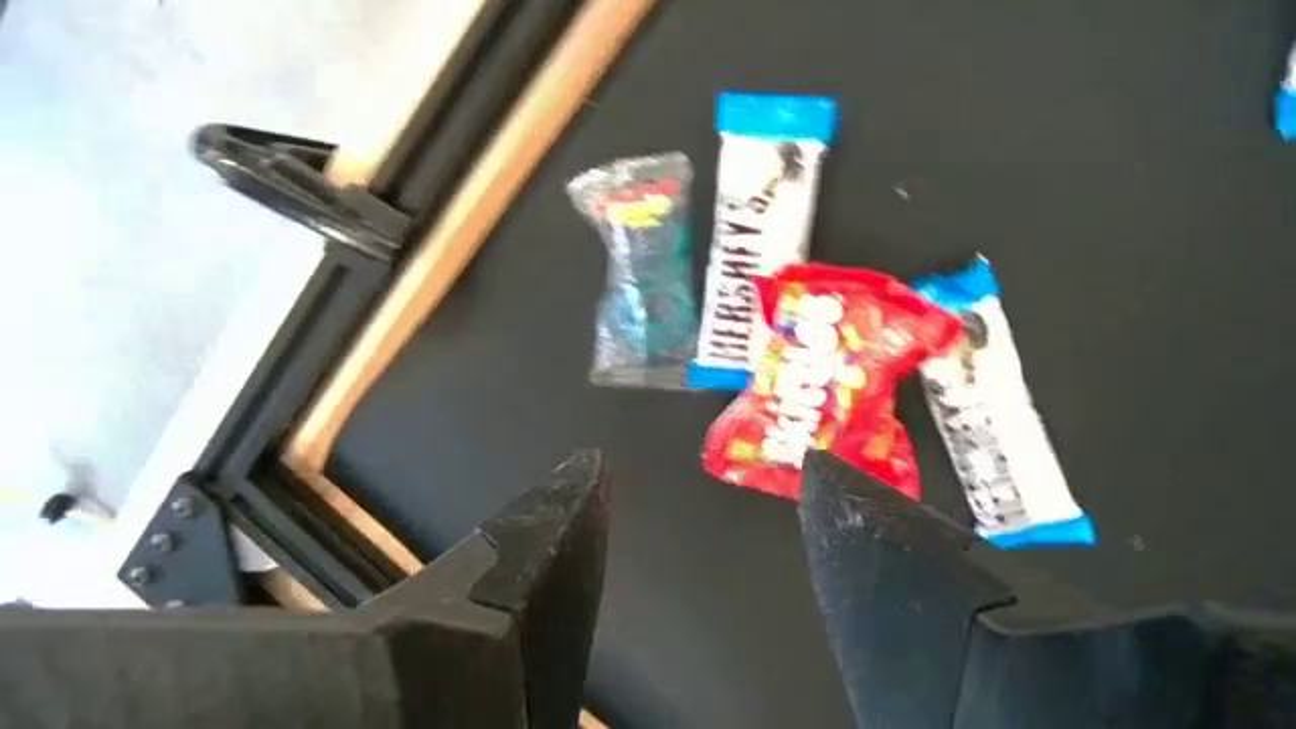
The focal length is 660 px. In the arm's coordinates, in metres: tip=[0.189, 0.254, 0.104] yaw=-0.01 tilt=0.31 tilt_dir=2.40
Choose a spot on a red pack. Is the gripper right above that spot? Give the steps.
Red pack: pixel (823, 385)
Spot straight below the gripper: (757, 389)
Offset right in the picture ≈ 0.019 m
Offset up in the picture ≈ 0.002 m
Picture right, in the arm's axes = (cos(yaw), sin(yaw)) = (cos(-0.01), sin(-0.01)) = (1.000, -0.010)
Picture up, in the arm's axes = (-sin(yaw), cos(yaw)) = (0.010, 1.000)
Move = offset right × picture right + offset up × picture up = 0.019 × (1.000, -0.010) + 0.002 × (0.010, 1.000) = (0.019, 0.002) m
Target = tip + move = (0.189, 0.254) + (0.019, 0.002) = (0.208, 0.256) m
Length of the move = √(0.019² + 0.002²) = 0.019 m
Lined up (within 0.02 m)? 0.019 < 0.02, so yes
